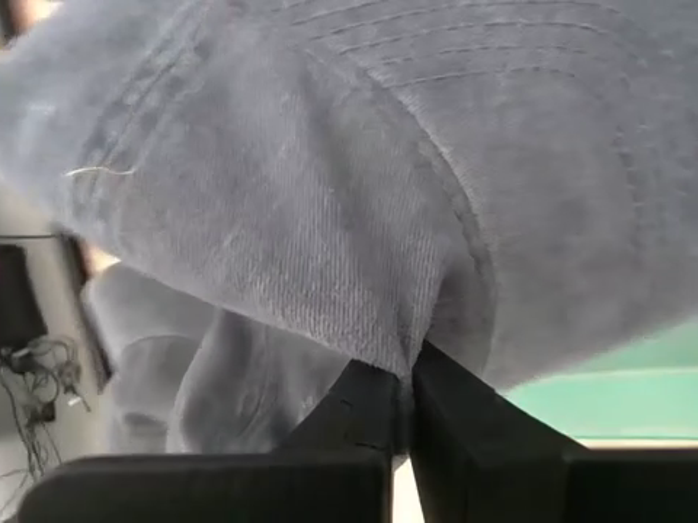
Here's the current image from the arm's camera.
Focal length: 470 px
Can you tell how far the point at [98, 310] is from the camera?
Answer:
It's roughly 0.409 metres from the lens.
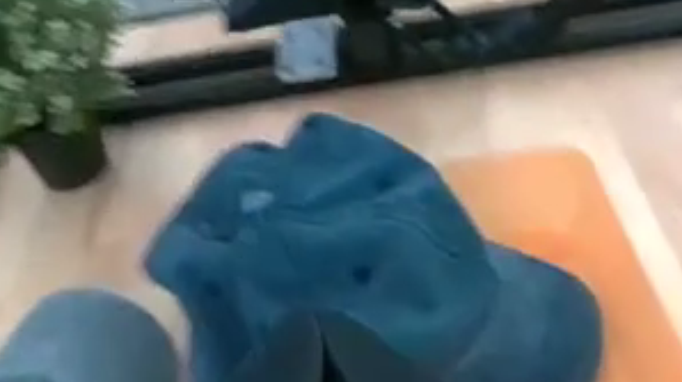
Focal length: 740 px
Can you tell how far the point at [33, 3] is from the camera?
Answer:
It's roughly 0.494 metres from the lens.
